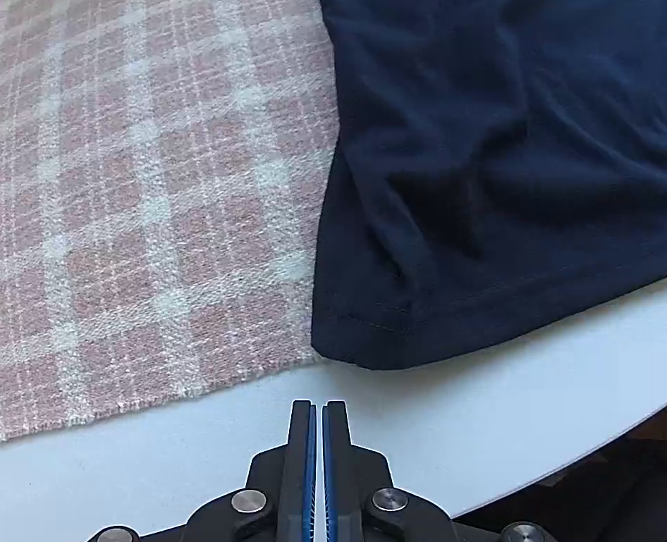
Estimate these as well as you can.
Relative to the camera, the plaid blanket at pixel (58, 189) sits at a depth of 0.156 meters.
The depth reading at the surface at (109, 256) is 0.151 meters.
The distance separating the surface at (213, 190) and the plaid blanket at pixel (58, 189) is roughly 0.071 meters.
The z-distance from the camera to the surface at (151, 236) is 0.153 meters.
